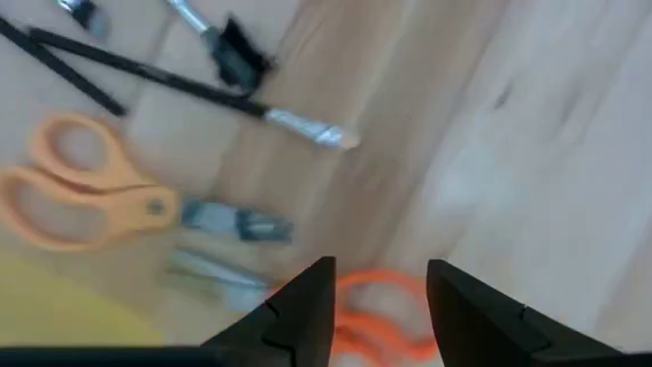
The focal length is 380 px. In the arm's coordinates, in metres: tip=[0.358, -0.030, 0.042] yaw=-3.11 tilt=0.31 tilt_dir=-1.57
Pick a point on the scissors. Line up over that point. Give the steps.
Scissors: pixel (142, 206)
Going straight down, the gripper lands at: (371, 246)
Offset right in the image ≈ -0.099 m
Offset up in the image ≈ 0.018 m
Image right, in the arm's axes = (cos(yaw), sin(yaw)) = (cos(-3.11), sin(-3.11)) = (-1.000, -0.032)
Image up, in the arm's axes = (-sin(yaw), cos(yaw)) = (0.032, -1.000)
Move = offset right × image right + offset up × image up = -0.099 × (-1.000, -0.032) + 0.018 × (0.032, -1.000) = (0.100, -0.015) m
New position = tip + move = (0.358, -0.030) + (0.100, -0.015) = (0.458, -0.045) m
Length of the move = √(0.100² + (-0.015)²) = 0.101 m
Lined up before moving (within 0.02 m)? 0.101 ≥ 0.02, so no
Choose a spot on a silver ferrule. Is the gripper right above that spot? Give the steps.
Silver ferrule: pixel (322, 132)
Going straight down, the gripper lands at: (371, 246)
Offset right in the image ≈ -0.021 m
Offset up in the image ≈ 0.050 m
Image right, in the arm's axes = (cos(yaw), sin(yaw)) = (cos(-3.11), sin(-3.11)) = (-1.000, -0.032)
Image up, in the arm's axes = (-sin(yaw), cos(yaw)) = (0.032, -1.000)
Move = offset right × image right + offset up × image up = -0.021 × (-1.000, -0.032) + 0.050 × (0.032, -1.000) = (0.023, -0.049) m
New position = tip + move = (0.358, -0.030) + (0.023, -0.049) = (0.381, -0.079) m
Length of the move = √(0.023² + (-0.049)²) = 0.054 m
Lined up (within 0.02 m)? 0.054 ≥ 0.02, so no
